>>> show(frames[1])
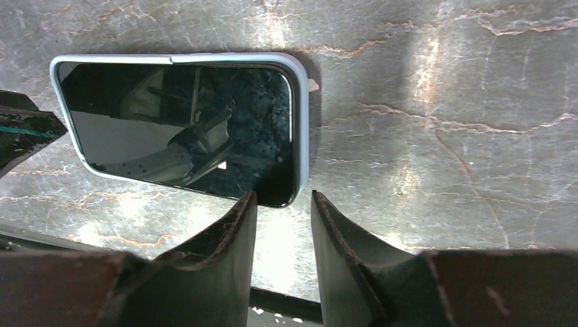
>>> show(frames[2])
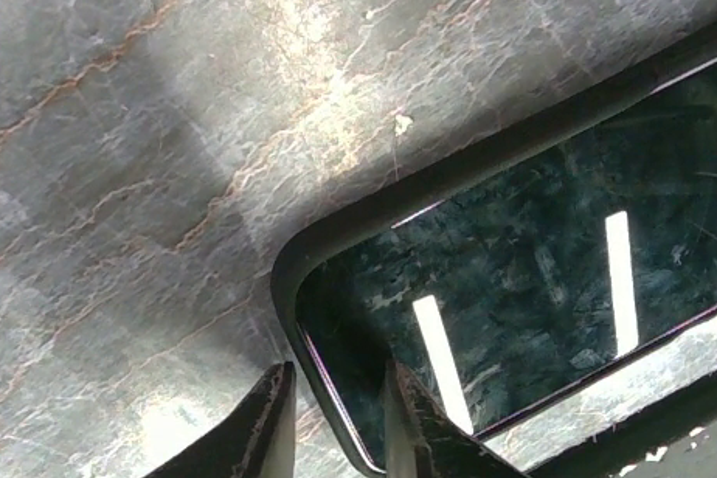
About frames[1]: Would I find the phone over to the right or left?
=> left
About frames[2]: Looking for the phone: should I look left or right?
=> right
